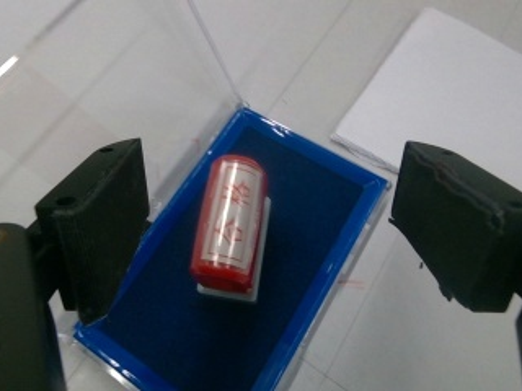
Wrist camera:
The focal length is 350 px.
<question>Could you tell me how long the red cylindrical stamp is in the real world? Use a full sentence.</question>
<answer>In real life, the red cylindrical stamp is about 4.2 cm long.</answer>
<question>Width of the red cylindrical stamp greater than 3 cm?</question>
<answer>nope</answer>
